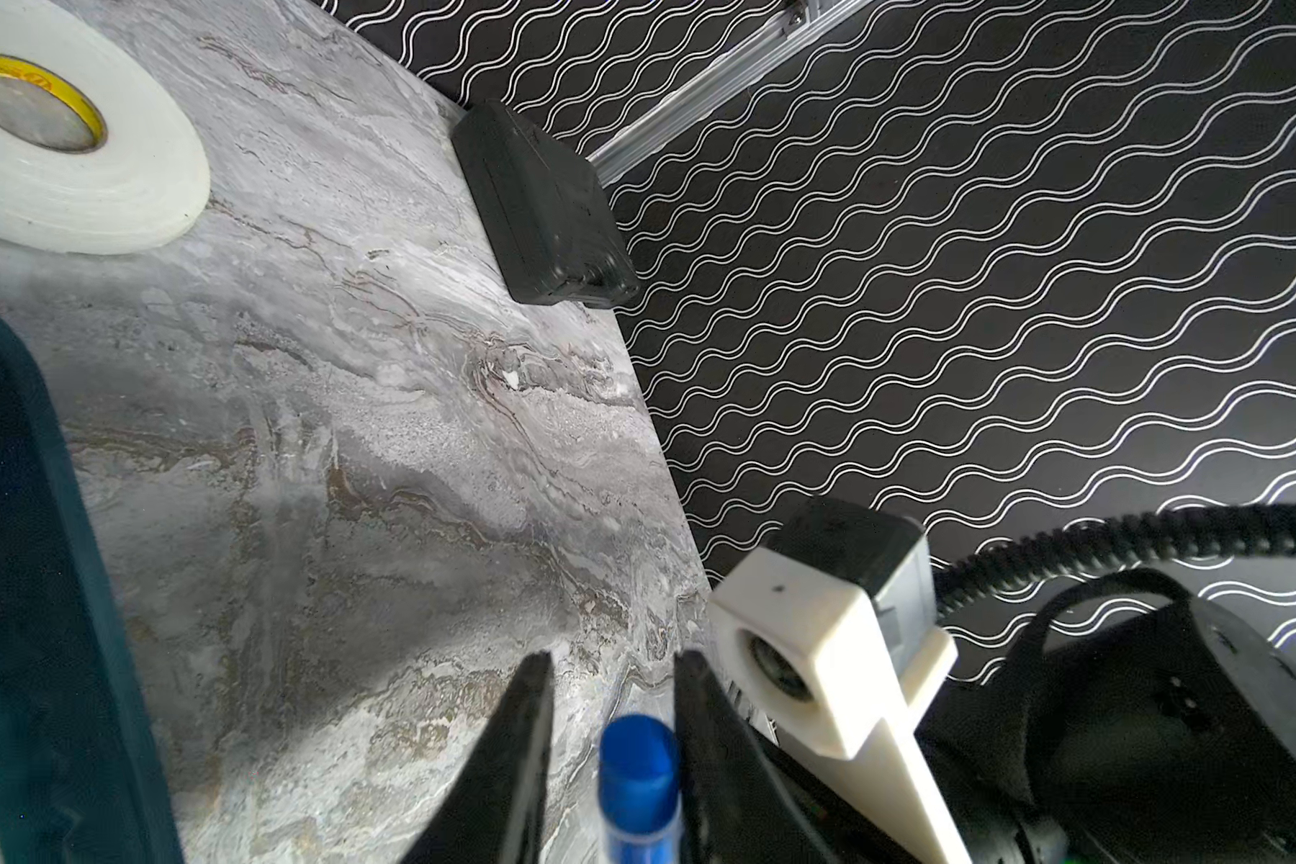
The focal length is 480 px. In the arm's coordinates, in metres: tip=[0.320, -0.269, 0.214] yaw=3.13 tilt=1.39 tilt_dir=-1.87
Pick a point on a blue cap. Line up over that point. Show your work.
Blue cap: at (639, 770)
Going straight down, the gripper lands at: (148, 783)
Gap right in the image ≈ -0.008 m (measured in the arm's xy plane; from this camera angle, the point appears right of the landing spot)
Gap up in the image ≈ -0.015 m (measured in the arm's xy plane; from this camera angle, the point appears above the landing spot)
Image right, in the arm's axes = (cos(yaw), sin(yaw)) = (cos(3.13), sin(3.13)) = (-1.000, 0.012)
Image up, in the arm's axes = (-sin(yaw), cos(yaw)) = (-0.012, -1.000)
Move = gap right × image right + gap up × image up = -0.008 × (-1.000, 0.012) + (-0.015) × (-0.012, -1.000) = (0.008, 0.015) m
Target = tip + move = (0.320, -0.269) + (0.008, 0.015) = (0.328, -0.254) m
Length of the move = √(0.008² + 0.015²) = 0.017 m
Lined up before the move (within 0.02 m)? 0.017 < 0.02, so yes
